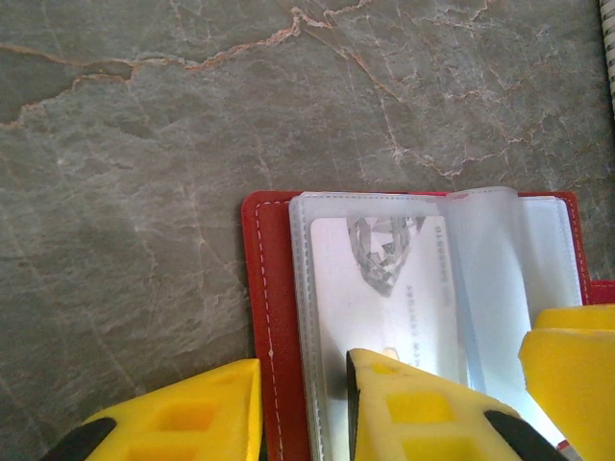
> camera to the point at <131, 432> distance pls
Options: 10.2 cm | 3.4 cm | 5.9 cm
5.9 cm
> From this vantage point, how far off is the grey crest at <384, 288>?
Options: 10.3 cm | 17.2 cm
10.3 cm
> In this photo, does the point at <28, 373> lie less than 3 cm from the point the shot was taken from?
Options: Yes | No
No
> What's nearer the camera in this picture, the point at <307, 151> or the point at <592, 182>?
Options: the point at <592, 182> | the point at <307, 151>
the point at <307, 151>
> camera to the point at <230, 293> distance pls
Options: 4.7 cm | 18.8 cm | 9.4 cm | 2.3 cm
9.4 cm
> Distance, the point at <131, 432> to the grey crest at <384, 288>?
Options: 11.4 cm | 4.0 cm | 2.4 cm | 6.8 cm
6.8 cm
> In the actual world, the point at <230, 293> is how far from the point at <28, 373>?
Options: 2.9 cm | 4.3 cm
4.3 cm
